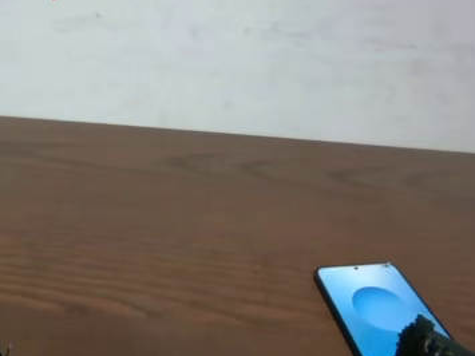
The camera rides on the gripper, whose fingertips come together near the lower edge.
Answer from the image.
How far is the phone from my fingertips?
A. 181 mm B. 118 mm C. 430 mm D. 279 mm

D

